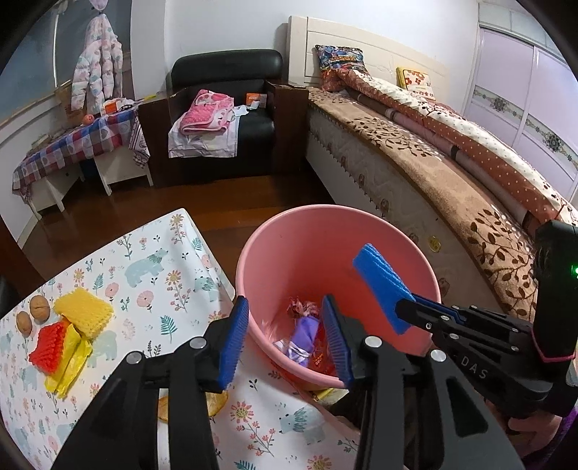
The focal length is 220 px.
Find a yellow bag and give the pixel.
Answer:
[70,365]

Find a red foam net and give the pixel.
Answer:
(49, 343)

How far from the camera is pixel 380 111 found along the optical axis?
86.6 cm

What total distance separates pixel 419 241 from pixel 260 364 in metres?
0.51

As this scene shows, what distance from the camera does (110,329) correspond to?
7.14 inches

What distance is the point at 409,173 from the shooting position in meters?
0.50

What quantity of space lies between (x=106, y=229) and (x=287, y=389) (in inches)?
51.22

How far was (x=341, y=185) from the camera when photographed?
0.90 meters

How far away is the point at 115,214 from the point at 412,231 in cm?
144.4

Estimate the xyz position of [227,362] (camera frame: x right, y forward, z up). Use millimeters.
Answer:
(-22, 73, -44)

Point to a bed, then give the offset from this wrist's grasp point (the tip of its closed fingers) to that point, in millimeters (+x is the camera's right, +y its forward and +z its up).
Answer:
(433, 162), offset (426, 382, 274)

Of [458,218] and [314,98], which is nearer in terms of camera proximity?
[458,218]

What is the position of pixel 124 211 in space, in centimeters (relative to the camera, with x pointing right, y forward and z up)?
(-95.2, 104.4, 19.9)

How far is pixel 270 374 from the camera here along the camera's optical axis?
171 millimetres

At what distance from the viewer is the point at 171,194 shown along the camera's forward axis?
115.0 cm

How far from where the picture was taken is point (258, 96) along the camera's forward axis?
1179 millimetres

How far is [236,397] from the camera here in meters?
0.16

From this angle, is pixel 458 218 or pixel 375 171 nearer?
pixel 458 218

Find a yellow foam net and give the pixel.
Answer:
(83, 310)

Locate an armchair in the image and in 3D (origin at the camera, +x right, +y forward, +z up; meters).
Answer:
[224,105], at (-0.353, 1.041, 0.787)

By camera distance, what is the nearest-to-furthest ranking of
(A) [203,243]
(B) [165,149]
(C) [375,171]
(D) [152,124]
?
(A) [203,243], (C) [375,171], (D) [152,124], (B) [165,149]

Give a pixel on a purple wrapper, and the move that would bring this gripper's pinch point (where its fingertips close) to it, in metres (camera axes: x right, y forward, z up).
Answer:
[305,336], offset (0.029, 0.191, -0.105)

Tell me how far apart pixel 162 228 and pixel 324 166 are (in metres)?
0.91
